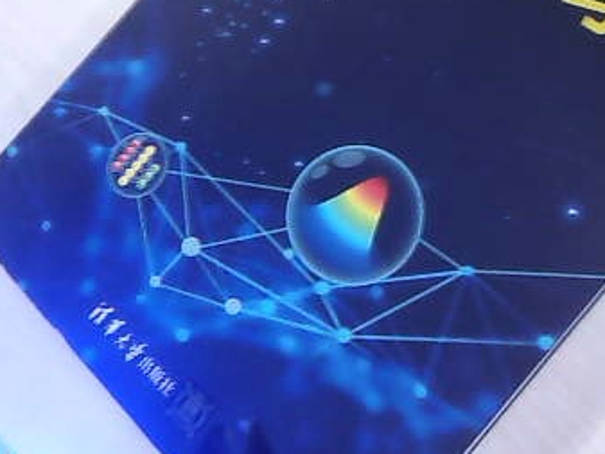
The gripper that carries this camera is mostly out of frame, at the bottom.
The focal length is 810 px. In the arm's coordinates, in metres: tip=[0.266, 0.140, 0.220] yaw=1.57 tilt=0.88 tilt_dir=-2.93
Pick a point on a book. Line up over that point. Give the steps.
Book: pixel (347, 173)
Going straight down, the gripper lands at: (429, 398)
Gap right in the image ≈ -0.026 m
Gap up in the image ≈ 0.072 m
Image right, in the arm's axes = (cos(yaw), sin(yaw)) = (cos(1.57), sin(1.57)) = (0.001, 1.000)
Image up, in the arm's axes = (-sin(yaw), cos(yaw)) = (-1.000, 0.001)
Move = gap right * image right + gap up * image up = -0.026 * (0.001, 1.000) + 0.072 * (-1.000, 0.001) = (-0.072, -0.026) m
Target = tip + move = (0.266, 0.140) + (-0.072, -0.026) = (0.194, 0.114) m
Length of the move = sqrt((-0.072)^2 + (-0.026)^2) = 0.077 m
Lined up before moving (within 0.02 m)? 0.077 >= 0.02, so no
